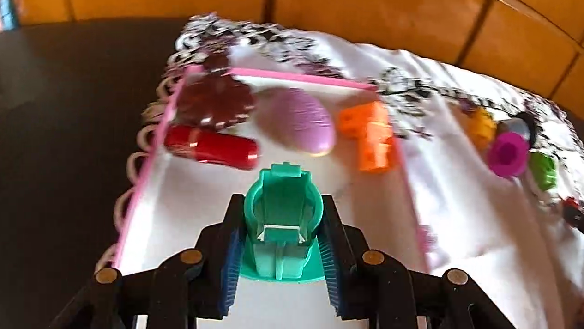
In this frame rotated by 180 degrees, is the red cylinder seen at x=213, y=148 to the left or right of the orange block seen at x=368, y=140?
Right
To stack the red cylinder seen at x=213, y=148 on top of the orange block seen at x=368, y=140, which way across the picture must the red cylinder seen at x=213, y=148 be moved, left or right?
Right
